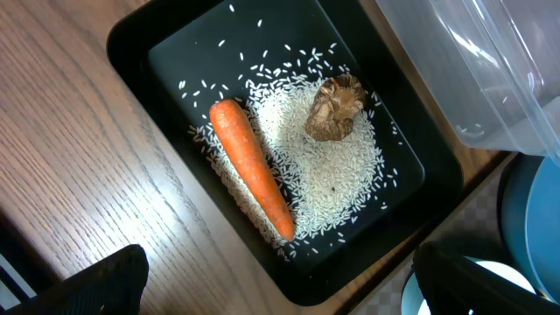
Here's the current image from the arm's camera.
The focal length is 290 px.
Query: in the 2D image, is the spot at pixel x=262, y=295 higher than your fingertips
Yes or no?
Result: No
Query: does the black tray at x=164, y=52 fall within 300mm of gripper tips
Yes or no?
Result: Yes
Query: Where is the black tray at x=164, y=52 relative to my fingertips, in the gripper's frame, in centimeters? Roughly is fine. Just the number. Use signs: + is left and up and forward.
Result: [10, 5, 19]
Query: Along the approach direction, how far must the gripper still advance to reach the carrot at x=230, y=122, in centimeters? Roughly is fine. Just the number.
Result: 14
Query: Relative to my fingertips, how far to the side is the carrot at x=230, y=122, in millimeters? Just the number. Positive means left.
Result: 40
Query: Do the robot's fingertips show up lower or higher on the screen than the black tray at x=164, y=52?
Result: Lower
